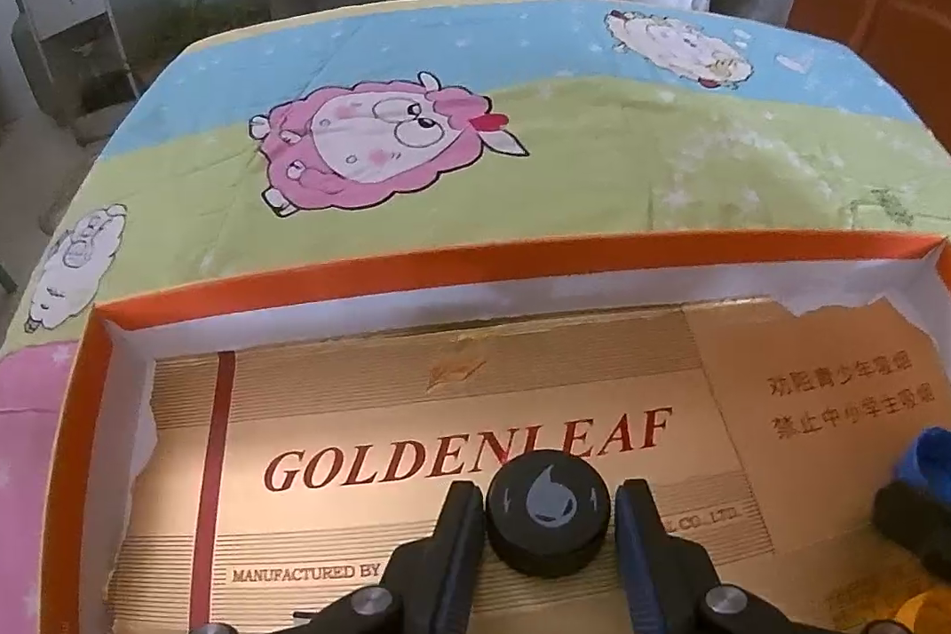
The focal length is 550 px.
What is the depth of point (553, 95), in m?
0.245
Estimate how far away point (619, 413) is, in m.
0.150
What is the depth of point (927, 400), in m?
0.158
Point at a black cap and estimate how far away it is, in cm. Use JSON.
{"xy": [546, 503], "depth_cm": 11.8}
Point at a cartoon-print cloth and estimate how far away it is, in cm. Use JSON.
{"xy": [437, 122], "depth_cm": 22.7}
